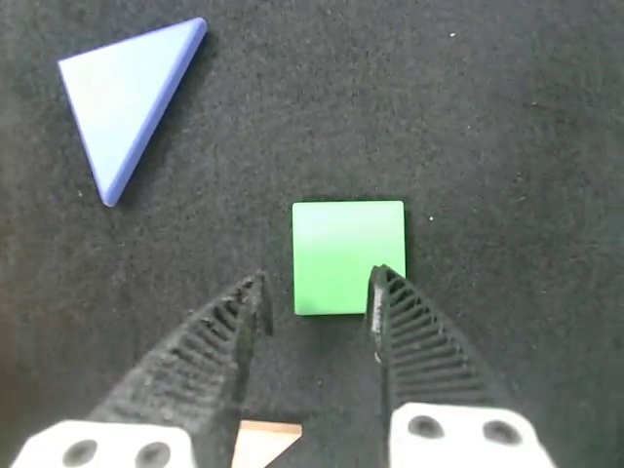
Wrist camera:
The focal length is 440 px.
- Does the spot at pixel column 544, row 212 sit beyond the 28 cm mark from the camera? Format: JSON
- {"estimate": false}
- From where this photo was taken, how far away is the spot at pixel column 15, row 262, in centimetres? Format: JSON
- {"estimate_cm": 14.7}
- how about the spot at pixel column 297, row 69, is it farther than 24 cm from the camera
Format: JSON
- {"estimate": false}
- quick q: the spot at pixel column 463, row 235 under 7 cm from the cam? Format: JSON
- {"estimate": false}
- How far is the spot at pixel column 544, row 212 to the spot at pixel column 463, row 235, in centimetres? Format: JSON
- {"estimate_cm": 2.8}
